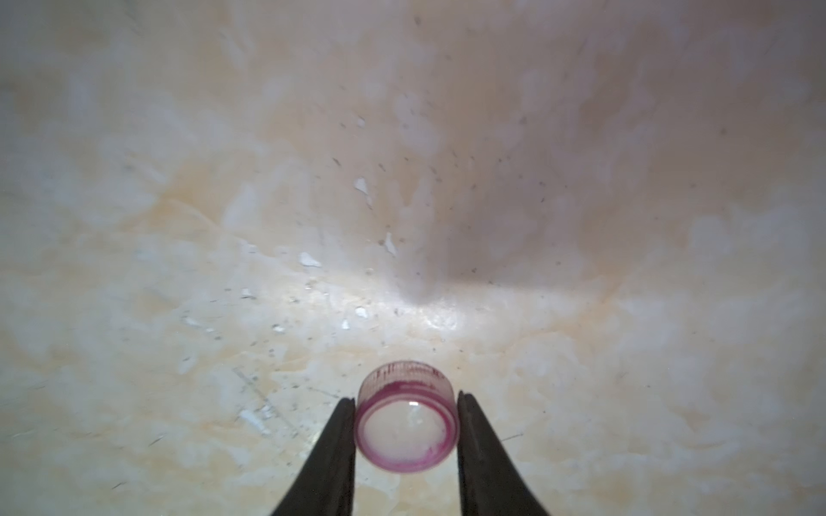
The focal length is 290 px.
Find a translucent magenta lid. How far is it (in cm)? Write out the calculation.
Location: (405, 403)
Edge pixels: (355, 416), (457, 416)
Size in the image = 457 − 355 = 102 px
Actual size ≈ 3.0 cm
Distance from the camera = focal length × actual size ÷ size in the image = 290 × 3.0 ÷ 102 = 8.5 cm
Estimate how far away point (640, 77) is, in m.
0.107
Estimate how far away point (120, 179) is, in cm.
13.8
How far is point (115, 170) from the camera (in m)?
0.137
